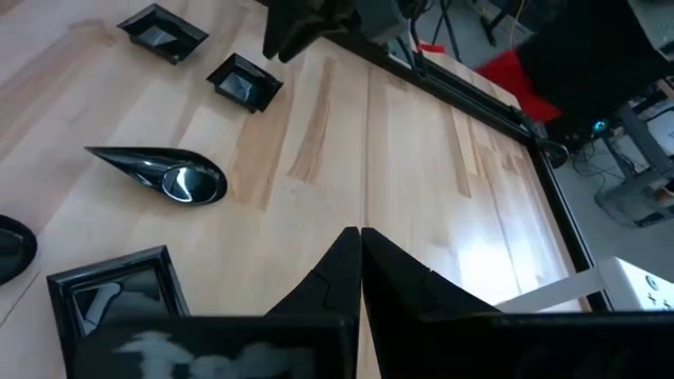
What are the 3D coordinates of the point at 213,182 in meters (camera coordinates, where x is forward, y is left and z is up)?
(0.277, 0.099, 0.004)

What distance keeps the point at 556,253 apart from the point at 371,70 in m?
0.379

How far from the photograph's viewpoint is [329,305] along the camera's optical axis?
6.0 cm

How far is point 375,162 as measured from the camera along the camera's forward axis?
15.88 inches

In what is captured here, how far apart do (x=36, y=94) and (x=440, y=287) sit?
0.323m

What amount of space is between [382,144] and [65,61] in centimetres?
32.3

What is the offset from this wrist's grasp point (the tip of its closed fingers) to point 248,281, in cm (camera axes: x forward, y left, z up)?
(14.6, 7.6, -5.2)

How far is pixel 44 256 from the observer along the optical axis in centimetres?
20.4

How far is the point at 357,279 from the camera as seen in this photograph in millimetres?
71

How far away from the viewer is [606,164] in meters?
3.110

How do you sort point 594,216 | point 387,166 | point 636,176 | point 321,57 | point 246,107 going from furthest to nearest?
point 636,176
point 594,216
point 321,57
point 387,166
point 246,107

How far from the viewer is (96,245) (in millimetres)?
221

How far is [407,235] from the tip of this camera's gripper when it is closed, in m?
0.263

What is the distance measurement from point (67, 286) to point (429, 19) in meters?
3.724

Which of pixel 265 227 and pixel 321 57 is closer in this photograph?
pixel 265 227

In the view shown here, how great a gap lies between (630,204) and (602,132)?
0.673m

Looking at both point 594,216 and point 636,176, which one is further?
point 636,176

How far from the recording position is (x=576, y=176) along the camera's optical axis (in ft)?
9.660

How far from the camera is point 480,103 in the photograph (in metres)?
0.620

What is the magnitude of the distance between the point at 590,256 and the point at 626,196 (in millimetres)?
3185

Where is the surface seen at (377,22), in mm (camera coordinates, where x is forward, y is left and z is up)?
(310, -38, 149)

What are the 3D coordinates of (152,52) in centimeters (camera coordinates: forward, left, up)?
(33.4, 18.0, 13.2)

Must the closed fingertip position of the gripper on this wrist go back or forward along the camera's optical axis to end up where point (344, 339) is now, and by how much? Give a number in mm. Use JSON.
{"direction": "back", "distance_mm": 73}

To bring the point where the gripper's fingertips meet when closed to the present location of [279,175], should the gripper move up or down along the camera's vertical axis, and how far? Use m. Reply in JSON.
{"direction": "up", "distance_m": 0.030}

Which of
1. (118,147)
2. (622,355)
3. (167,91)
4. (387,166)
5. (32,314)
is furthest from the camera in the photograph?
(387,166)

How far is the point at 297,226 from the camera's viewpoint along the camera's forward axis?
0.303 m

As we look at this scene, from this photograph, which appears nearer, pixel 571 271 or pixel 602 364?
pixel 602 364
